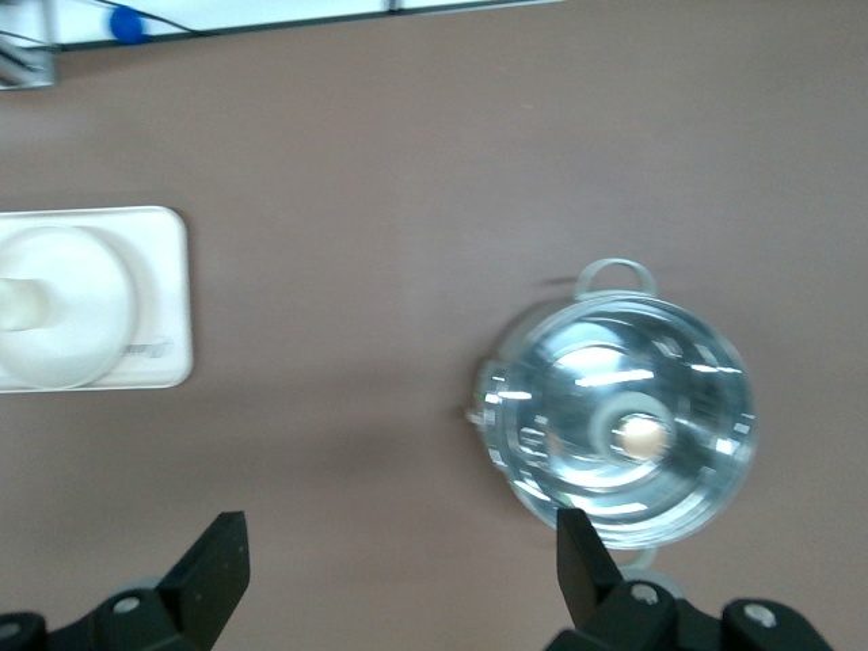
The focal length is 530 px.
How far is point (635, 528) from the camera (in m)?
0.518
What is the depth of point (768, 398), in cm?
61.4
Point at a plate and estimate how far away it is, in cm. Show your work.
Location: (68, 320)
Edge pixels: (67, 227), (67, 387)
Size in pixels = 387 − 227 = 160 px
True size ≈ 19.5 cm
Distance from the camera = focal length × true size / size in pixels = 530 × 19.5 / 160 = 64.6 cm
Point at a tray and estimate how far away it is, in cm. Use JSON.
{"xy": [160, 356], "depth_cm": 63.7}
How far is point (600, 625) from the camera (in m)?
0.093
